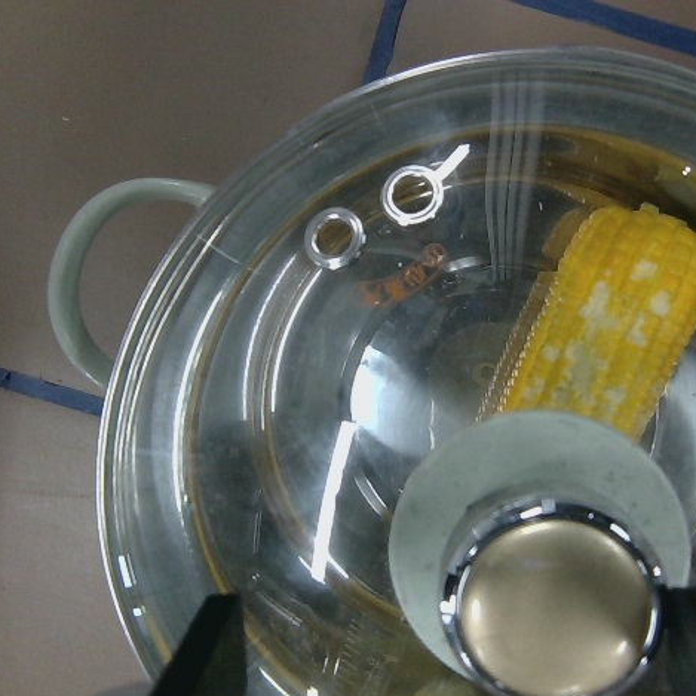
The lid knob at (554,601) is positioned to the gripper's right.
